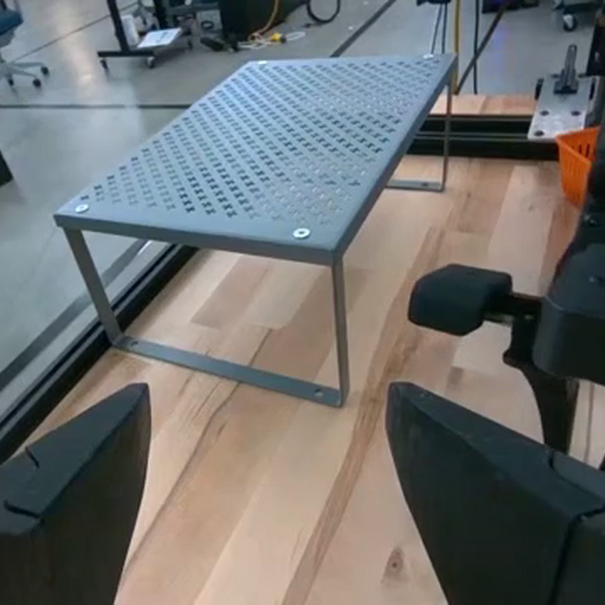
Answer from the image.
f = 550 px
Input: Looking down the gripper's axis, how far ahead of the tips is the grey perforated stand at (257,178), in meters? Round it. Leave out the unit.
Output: 0.29
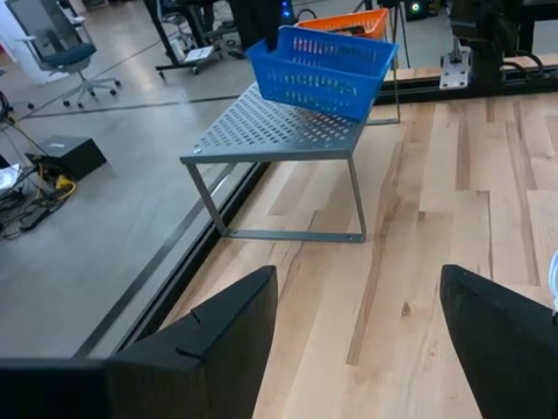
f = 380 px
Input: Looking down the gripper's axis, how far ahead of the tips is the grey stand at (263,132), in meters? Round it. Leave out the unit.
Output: 0.37
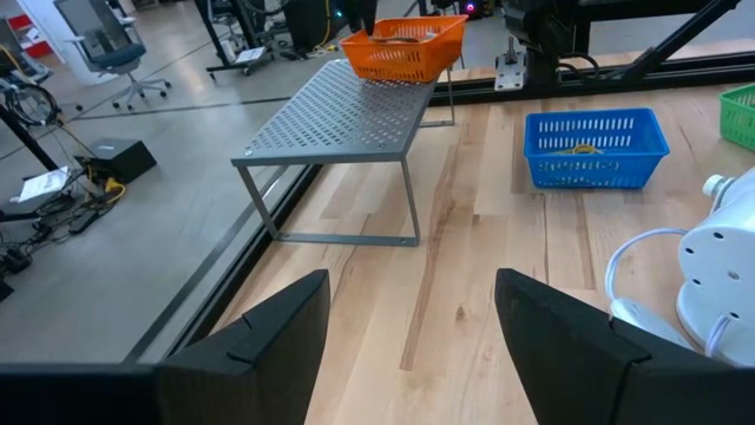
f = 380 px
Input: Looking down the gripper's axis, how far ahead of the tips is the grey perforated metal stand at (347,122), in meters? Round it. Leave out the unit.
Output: 0.38
